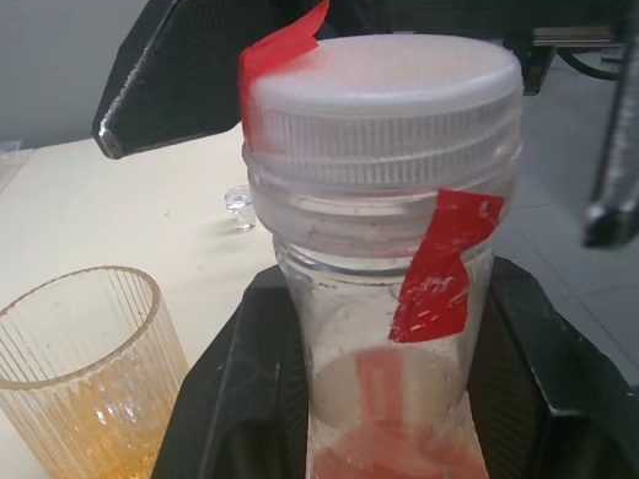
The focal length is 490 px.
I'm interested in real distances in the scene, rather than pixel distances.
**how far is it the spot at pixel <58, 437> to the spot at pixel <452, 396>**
Straight line: 165 mm.

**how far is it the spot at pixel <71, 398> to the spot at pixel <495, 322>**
Straight line: 160 mm.

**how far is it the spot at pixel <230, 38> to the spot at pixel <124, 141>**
Straight line: 29 mm.

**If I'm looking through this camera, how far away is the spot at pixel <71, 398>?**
I'd estimate 172 mm.

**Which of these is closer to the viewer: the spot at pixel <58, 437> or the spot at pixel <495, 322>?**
The closer one is the spot at pixel <495, 322>.

